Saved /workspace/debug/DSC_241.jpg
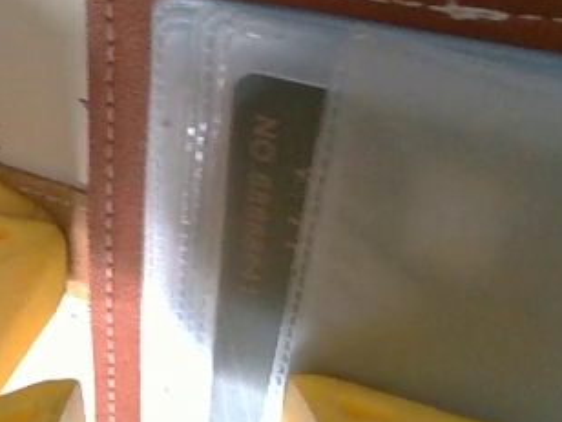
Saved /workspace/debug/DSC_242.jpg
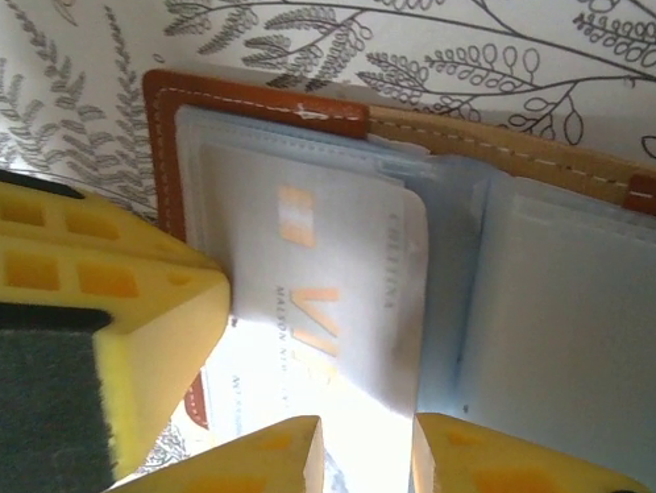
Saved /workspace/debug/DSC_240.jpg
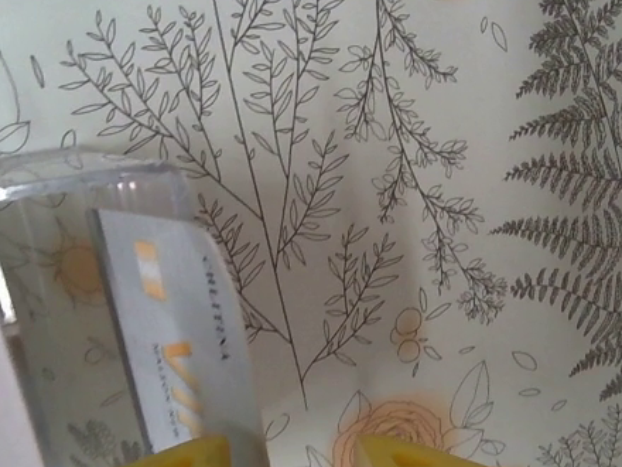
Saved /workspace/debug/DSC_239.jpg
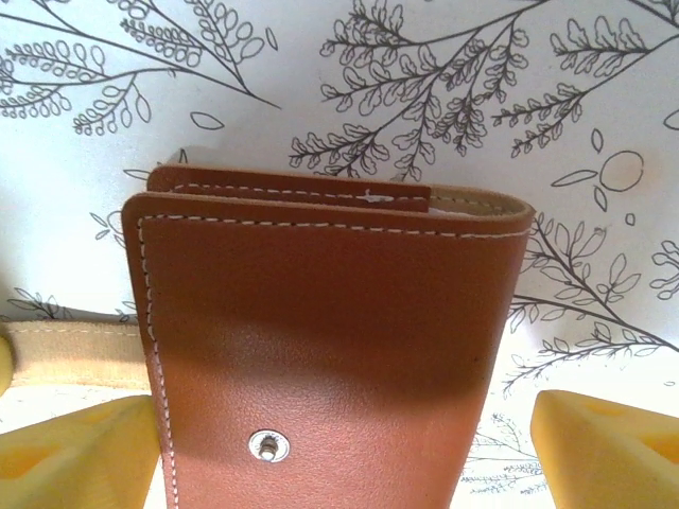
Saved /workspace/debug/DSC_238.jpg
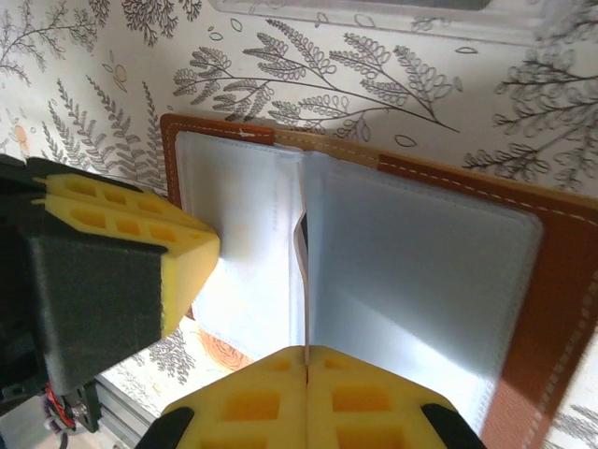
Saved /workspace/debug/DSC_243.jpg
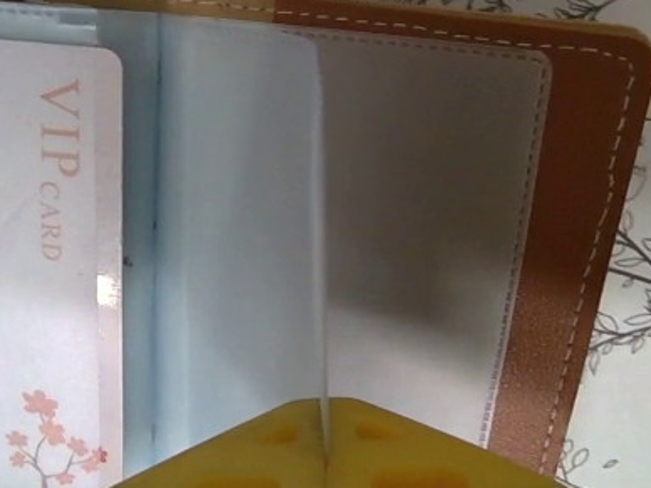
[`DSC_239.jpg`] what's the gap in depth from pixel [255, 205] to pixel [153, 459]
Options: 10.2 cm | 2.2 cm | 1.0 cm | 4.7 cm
2.2 cm
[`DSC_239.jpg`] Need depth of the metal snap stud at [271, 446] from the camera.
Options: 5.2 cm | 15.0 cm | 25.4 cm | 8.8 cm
8.8 cm
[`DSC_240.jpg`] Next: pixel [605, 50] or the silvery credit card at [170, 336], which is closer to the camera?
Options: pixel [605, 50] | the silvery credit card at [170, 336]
the silvery credit card at [170, 336]
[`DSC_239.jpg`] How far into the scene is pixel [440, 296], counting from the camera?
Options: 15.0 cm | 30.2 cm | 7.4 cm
7.4 cm
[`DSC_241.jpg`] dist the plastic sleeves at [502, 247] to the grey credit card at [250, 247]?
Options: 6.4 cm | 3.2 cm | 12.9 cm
3.2 cm
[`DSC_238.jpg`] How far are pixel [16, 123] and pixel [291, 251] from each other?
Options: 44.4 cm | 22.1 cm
22.1 cm
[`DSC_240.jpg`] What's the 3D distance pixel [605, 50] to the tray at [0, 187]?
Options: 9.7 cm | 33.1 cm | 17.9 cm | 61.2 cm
17.9 cm
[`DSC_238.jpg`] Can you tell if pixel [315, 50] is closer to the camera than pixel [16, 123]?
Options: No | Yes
Yes
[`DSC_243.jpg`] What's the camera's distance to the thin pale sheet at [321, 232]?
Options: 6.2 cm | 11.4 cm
11.4 cm
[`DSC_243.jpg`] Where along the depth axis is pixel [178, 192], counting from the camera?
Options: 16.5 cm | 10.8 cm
10.8 cm
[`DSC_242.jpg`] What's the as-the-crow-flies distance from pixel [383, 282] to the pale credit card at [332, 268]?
1.1 cm.
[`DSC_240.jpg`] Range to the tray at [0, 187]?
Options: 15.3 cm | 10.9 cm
10.9 cm
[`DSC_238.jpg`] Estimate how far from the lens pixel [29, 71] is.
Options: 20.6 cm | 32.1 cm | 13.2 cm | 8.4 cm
20.6 cm
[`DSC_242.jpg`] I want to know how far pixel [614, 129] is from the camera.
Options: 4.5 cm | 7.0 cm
7.0 cm
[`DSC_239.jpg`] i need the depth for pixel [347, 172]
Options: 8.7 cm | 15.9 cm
8.7 cm
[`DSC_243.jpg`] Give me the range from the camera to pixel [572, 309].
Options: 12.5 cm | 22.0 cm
12.5 cm
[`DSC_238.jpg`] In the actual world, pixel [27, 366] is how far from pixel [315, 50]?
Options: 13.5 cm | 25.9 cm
13.5 cm
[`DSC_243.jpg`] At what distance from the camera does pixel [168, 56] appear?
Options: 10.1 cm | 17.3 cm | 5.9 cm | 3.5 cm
10.1 cm
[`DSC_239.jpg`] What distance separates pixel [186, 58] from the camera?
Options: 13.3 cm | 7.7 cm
7.7 cm
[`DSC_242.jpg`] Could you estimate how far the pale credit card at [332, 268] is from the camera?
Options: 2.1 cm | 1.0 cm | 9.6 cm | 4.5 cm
9.6 cm
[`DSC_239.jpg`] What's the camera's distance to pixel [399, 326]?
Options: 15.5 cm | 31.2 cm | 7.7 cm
7.7 cm
